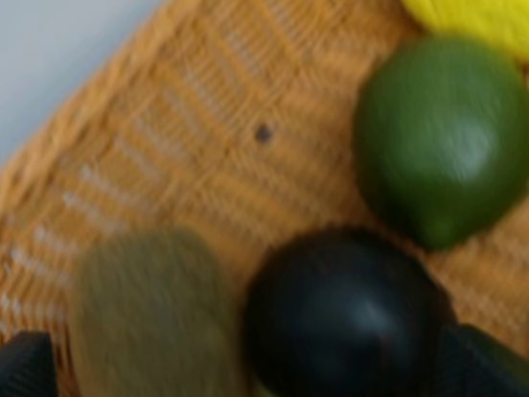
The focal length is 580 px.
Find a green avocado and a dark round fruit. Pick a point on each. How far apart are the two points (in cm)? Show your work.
Green avocado: pixel (439, 133), depth ≈ 15.9 cm
Dark round fruit: pixel (342, 325), depth ≈ 14.3 cm
Gap in the image plane ≈ 5.7 cm
Depth gap = 15.9 - 14.3 = 1.6 cm
Distance = √(gap in the image plane² + depth gap²) = √(5.7² + 1.6²) = 5.9 cm
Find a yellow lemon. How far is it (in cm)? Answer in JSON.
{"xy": [467, 0], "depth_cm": 19.1}
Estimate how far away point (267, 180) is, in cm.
21.9
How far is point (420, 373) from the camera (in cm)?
14.4
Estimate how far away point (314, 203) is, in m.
0.213
